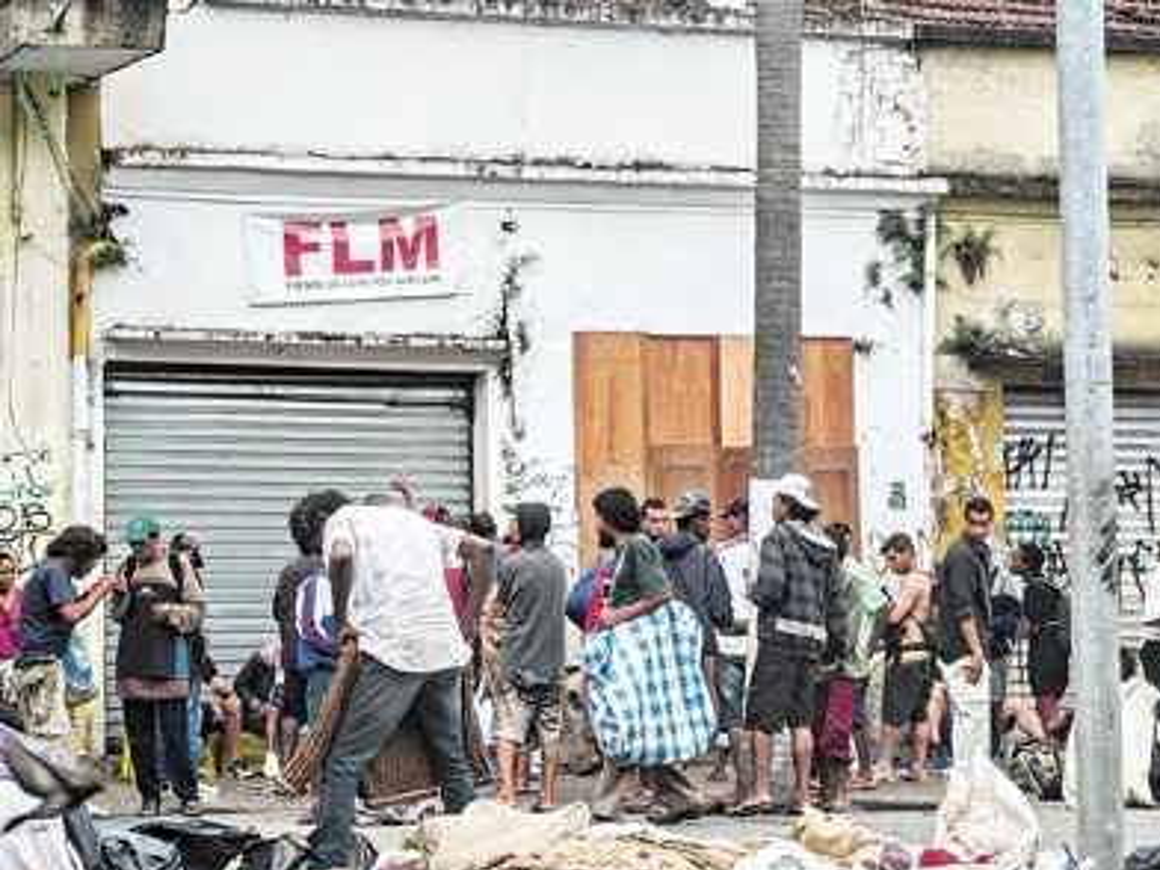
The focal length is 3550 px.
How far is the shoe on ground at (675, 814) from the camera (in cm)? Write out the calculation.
Endpoints: (647, 814), (703, 812)
Real span ≈ 29.1 cm
Span in the image = sqrt((703 - 647)^2 + (814 - 812)^2) = 56 px
Depth = focal length * real span / span in the image = 3550 * 29.1 / 56 = 1844.7 cm
